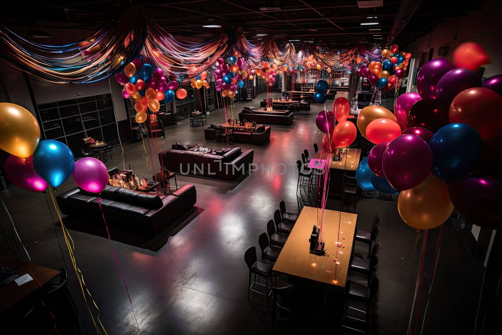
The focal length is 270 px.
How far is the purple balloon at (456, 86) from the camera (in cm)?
204.1
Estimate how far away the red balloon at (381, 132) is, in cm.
254.1
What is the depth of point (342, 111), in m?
3.770
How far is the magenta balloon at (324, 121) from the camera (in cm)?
368.2
